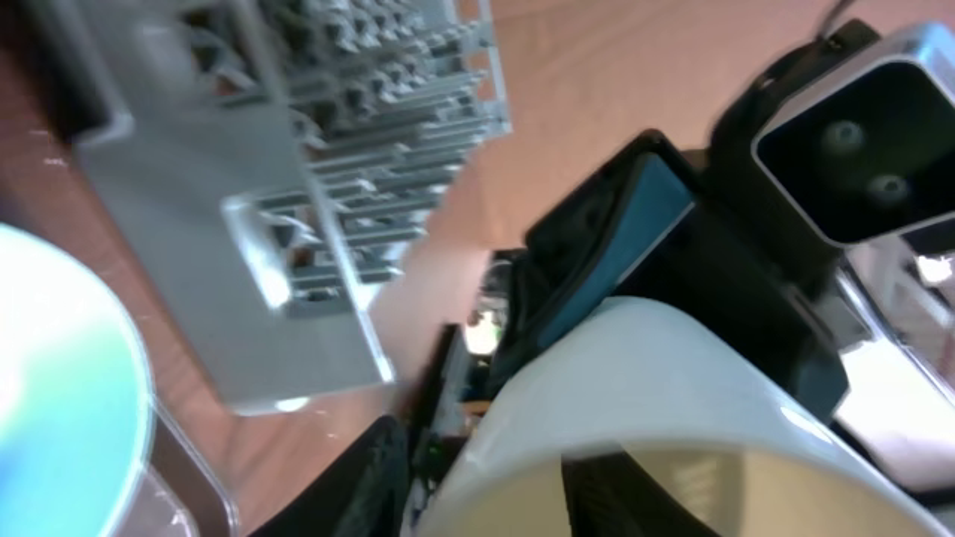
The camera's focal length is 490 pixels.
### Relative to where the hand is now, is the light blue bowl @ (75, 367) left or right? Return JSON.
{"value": "left"}

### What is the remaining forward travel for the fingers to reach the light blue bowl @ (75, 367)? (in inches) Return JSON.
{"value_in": 2.4}

